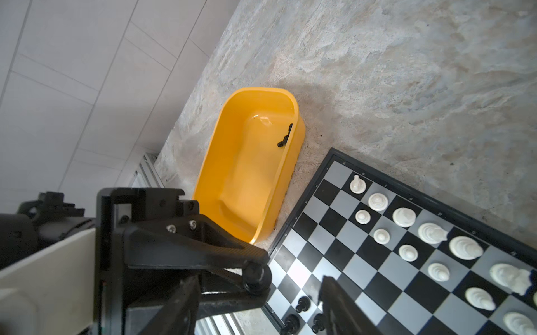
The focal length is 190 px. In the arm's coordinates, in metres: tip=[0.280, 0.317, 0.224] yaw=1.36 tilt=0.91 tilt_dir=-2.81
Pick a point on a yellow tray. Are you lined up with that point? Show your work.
Yellow tray: pixel (261, 91)
Going straight down, the gripper lands at: (270, 282)
Offset right in the picture ≈ -0.082 m
Offset up in the picture ≈ 0.240 m
Picture right, in the arm's axes = (cos(yaw), sin(yaw)) = (cos(1.36), sin(1.36)) = (0.209, 0.978)
Picture up, in the arm's axes = (-sin(yaw), cos(yaw)) = (-0.978, 0.209)
Move = offset right × picture right + offset up × picture up = -0.082 × (0.209, 0.978) + 0.240 × (-0.978, 0.209) = (-0.252, -0.030) m
New position = tip + move = (0.280, 0.317) + (-0.252, -0.030) = (0.028, 0.287) m
Length of the move = √((-0.252)² + (-0.030)²) = 0.254 m
Lined up (within 0.02 m)? 0.254 ≥ 0.02, so no
